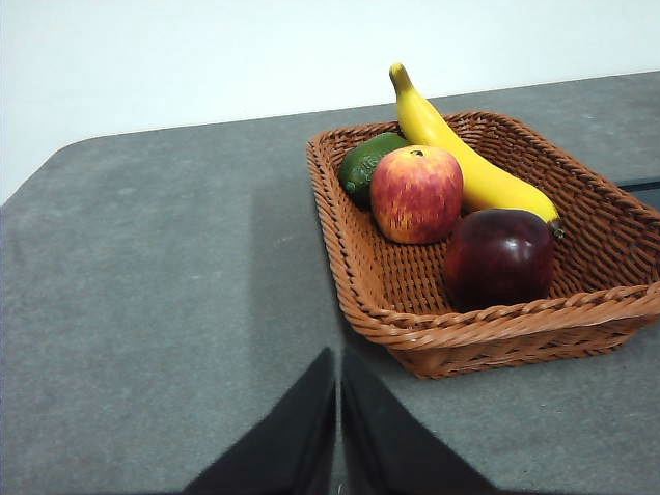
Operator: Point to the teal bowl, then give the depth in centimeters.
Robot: I can't find the teal bowl in this picture.
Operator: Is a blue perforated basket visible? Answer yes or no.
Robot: no
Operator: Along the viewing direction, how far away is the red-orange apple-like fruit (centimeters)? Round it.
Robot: The camera sees the red-orange apple-like fruit at a depth of 33 cm.
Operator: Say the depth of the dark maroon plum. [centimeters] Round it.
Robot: The scene depth at the dark maroon plum is 26 cm.
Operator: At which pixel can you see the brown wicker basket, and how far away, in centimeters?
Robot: [487, 334], 21 cm
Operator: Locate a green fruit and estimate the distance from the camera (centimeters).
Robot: [367, 165], 39 cm
